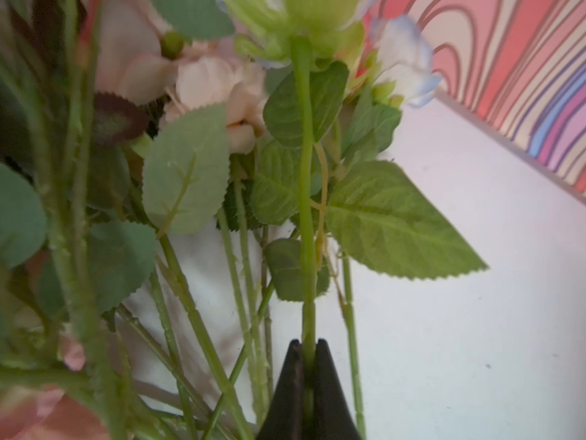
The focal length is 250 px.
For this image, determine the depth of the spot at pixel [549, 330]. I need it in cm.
24.7 cm.

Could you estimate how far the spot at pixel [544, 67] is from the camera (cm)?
22.8 cm.

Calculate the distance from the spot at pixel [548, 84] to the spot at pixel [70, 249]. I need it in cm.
39.6 cm.

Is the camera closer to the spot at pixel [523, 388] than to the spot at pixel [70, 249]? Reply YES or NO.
NO.

